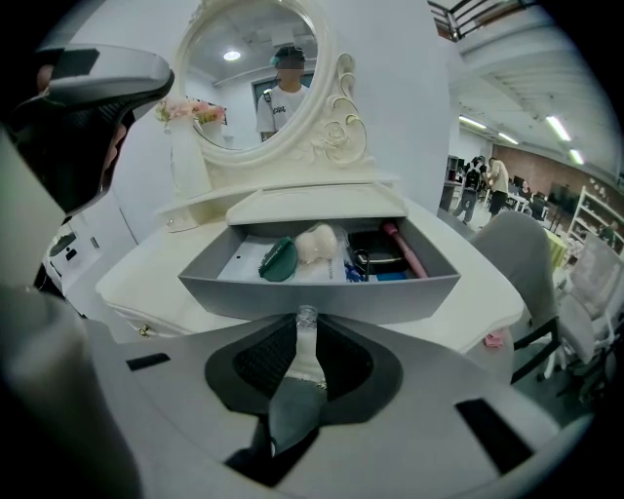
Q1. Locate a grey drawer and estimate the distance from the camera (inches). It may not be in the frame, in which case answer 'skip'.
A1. [321, 298], 4.5 in

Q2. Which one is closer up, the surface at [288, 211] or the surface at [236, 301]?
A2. The surface at [236, 301].

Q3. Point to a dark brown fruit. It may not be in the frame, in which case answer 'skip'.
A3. skip

